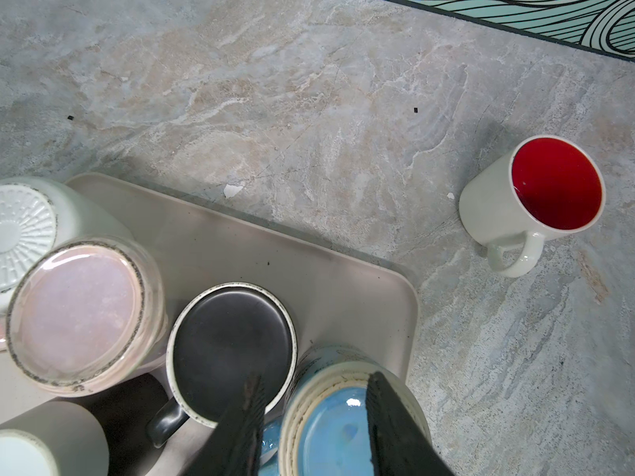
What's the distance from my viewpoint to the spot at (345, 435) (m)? Somewhere near 0.146 meters.
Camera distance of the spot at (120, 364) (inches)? Maybe 5.7 inches.
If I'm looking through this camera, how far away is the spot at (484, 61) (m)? Maybe 0.378 meters.
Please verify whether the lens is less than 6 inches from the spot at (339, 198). Nope
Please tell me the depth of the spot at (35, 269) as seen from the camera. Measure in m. I'd estimate 0.150 meters.
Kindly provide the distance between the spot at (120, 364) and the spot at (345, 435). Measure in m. They're about 0.129 meters apart.
